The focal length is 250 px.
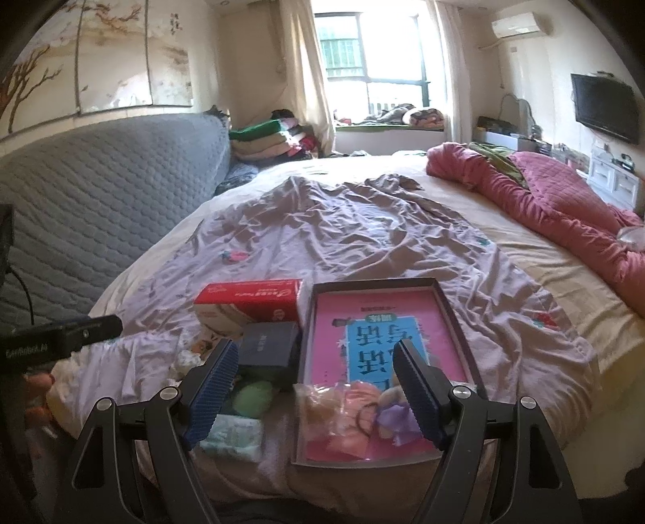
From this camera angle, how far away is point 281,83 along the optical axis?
2.13 metres

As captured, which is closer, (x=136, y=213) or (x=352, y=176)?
(x=136, y=213)

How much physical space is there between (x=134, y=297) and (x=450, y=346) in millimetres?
686

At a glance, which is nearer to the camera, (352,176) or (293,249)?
(293,249)

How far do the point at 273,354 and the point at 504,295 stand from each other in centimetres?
40.9

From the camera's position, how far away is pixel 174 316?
44.6 centimetres

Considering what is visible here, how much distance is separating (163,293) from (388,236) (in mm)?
583

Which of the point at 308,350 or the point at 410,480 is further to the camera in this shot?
the point at 308,350

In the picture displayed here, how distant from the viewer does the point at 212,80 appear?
1.71 meters

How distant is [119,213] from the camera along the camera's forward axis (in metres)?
0.65

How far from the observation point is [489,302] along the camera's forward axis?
0.35m

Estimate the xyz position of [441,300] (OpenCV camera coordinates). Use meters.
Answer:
(0.208, 0.041, 0.382)

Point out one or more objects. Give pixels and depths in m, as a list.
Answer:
- pink book (335,319): 0.396 m
- dark tray (440,342): 0.328 m
- purple dress (393,415): 0.227 m
- navy box (268,345): 0.305 m
- red box (250,300): 0.348 m

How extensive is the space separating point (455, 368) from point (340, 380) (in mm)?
161

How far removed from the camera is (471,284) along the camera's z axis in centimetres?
41.5

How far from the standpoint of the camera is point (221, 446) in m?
0.22

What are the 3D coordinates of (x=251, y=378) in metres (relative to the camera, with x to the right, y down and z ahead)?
(-0.087, 0.133, 0.297)

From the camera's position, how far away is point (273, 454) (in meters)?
0.23
